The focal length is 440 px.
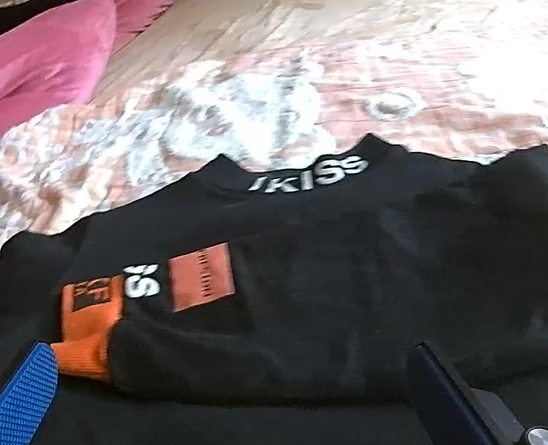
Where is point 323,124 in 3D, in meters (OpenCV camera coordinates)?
(0.050, -0.097, 0.430)

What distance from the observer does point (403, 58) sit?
52.9 centimetres

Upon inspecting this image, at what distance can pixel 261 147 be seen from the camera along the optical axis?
1.393 feet

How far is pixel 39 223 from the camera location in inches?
15.77

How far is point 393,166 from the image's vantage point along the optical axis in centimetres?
32.9

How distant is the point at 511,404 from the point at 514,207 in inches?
5.19

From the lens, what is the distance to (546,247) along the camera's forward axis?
0.222m

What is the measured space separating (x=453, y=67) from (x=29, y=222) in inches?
20.13

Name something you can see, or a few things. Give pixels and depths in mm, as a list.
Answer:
- bed [486,56]: 484 mm

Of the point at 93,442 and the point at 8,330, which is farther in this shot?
the point at 8,330

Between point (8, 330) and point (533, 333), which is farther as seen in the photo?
point (8, 330)

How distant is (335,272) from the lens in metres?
0.269

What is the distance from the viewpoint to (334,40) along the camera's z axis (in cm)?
63.4

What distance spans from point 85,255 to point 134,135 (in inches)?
9.38

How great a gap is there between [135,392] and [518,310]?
21.6 cm

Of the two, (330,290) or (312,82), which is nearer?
(330,290)

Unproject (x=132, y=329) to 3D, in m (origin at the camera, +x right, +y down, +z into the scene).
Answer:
(-0.083, 0.064, 0.246)

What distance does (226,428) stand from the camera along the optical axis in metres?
0.201
